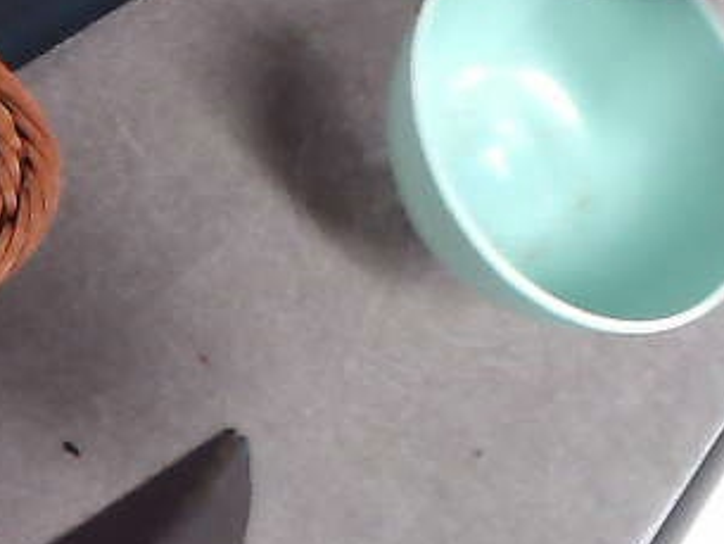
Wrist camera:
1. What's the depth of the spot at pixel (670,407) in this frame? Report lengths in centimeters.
approx. 38.2 centimeters
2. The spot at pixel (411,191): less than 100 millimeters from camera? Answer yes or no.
no
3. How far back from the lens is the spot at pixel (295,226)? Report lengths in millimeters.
approx. 359 millimeters
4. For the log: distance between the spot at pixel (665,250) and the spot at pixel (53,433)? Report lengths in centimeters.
approx. 18.4 centimeters
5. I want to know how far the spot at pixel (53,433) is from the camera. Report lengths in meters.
approx. 0.322 meters
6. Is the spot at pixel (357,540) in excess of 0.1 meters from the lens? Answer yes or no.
yes
